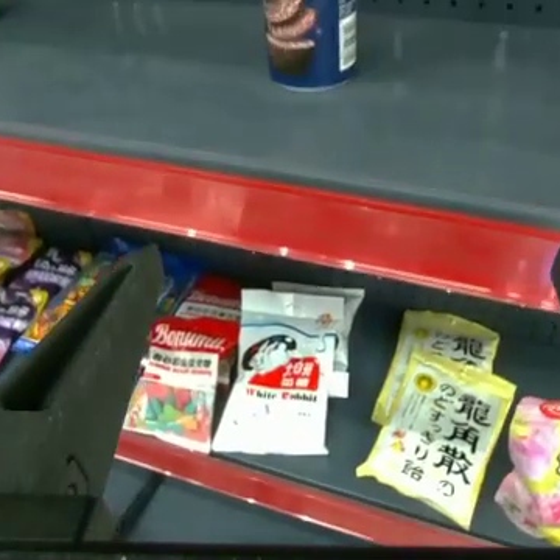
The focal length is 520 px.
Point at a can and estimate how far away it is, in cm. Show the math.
Location: (311, 47)
Opposite edges: (266, 45), (357, 45)
Size in pixels = 357 - 266 = 91 px
True size ≈ 6.4 cm
Depth = focal length * true size / size in pixels = 520 * 6.4 / 91 = 36.6 cm
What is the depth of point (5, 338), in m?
0.73
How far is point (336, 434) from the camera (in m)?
0.63
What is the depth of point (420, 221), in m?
0.27
